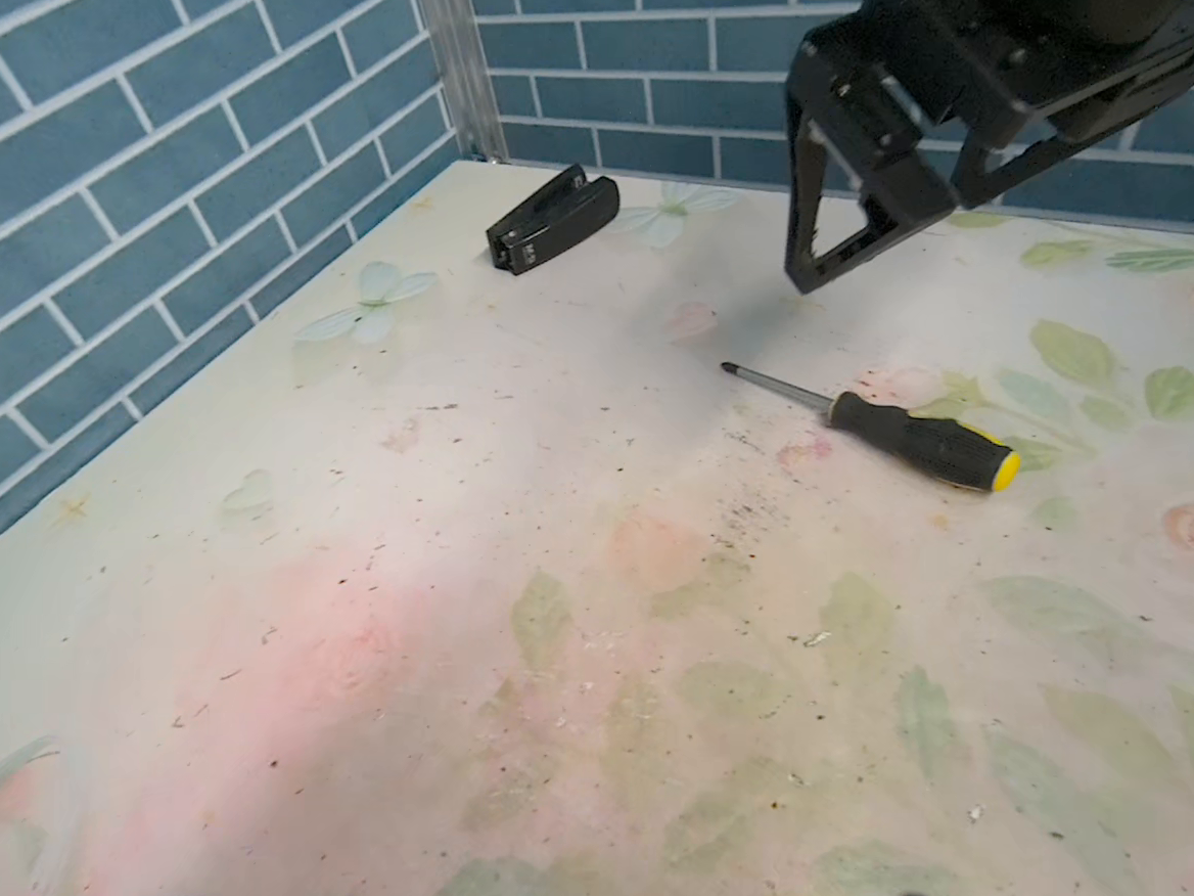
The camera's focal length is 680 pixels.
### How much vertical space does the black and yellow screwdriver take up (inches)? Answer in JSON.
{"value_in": 0.8}

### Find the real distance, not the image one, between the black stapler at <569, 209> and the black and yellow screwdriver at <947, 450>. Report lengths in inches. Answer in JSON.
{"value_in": 12.3}

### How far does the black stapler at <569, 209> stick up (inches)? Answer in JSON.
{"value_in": 1.1}

